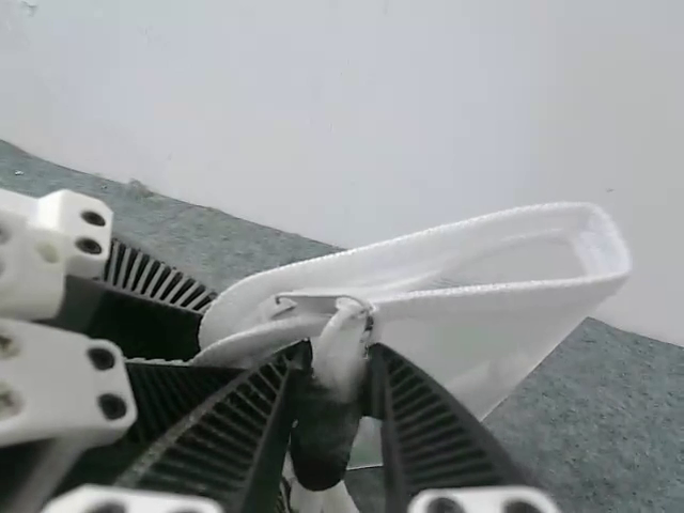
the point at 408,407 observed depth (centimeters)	10.2
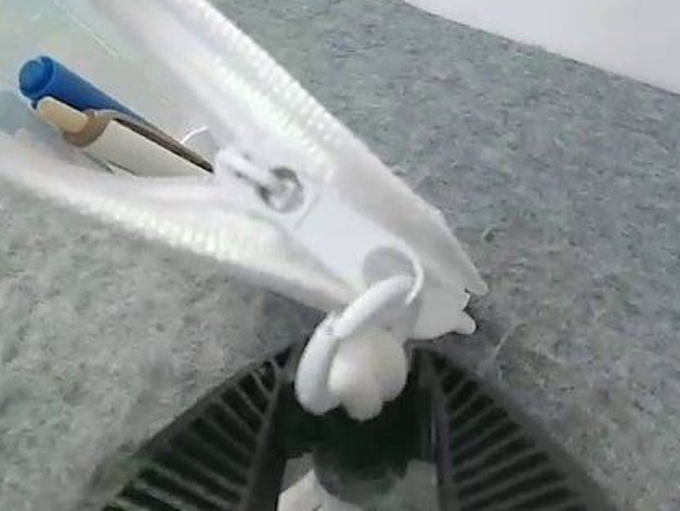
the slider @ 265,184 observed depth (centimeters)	11.4
